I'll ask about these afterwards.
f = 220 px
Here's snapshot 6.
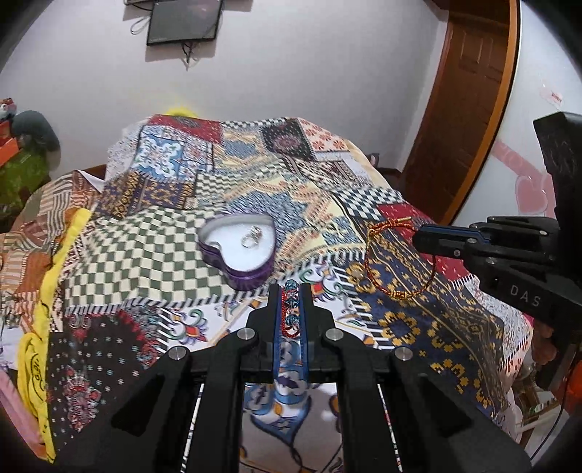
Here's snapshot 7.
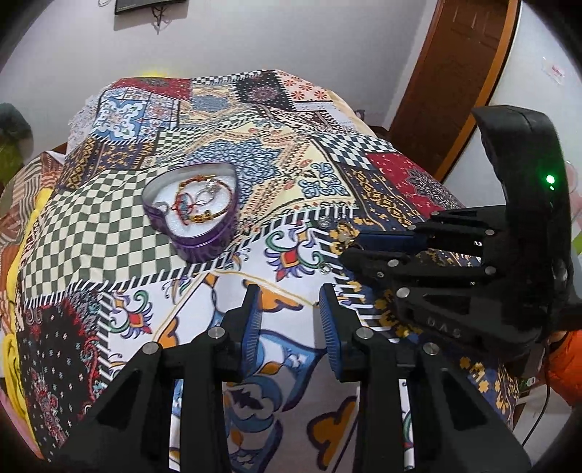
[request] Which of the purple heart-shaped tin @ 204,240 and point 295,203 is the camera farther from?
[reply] Point 295,203 is further away.
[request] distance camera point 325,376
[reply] Around 9.8 cm.
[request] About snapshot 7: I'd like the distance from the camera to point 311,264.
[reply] Maybe 15.5 cm.
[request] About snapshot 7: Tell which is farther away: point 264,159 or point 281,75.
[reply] My answer is point 281,75.
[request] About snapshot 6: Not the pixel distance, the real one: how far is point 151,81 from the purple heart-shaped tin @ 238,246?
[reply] I get 130.0 cm.
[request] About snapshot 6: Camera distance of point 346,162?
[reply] That's 65.7 cm.
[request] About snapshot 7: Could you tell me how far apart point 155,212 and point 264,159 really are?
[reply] They're about 14.8 cm apart.
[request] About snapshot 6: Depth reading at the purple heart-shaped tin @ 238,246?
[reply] That's 26.1 cm.
